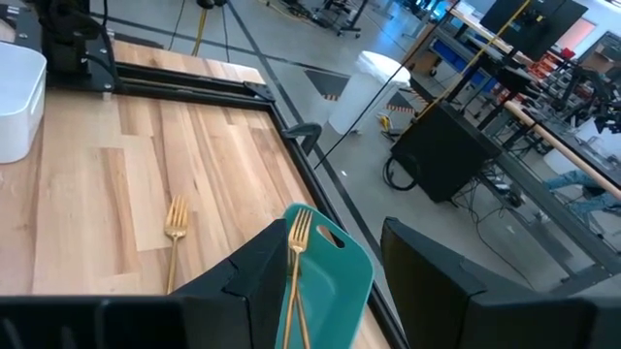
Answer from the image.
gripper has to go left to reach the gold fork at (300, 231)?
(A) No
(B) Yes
(B) Yes
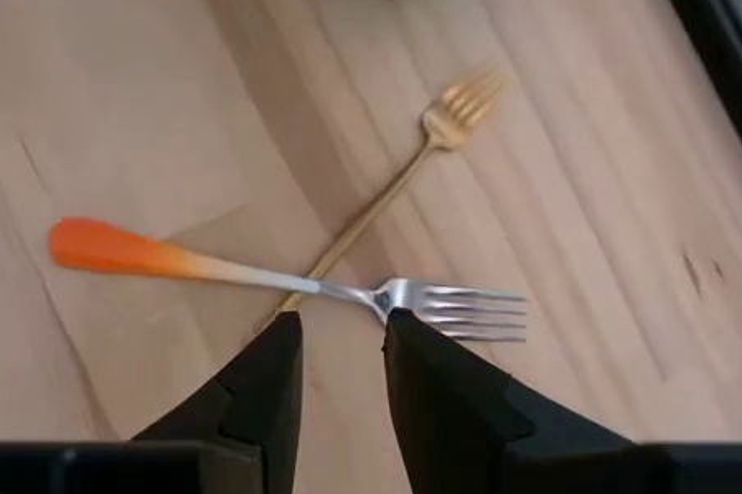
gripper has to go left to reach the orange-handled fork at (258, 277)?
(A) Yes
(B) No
(A) Yes
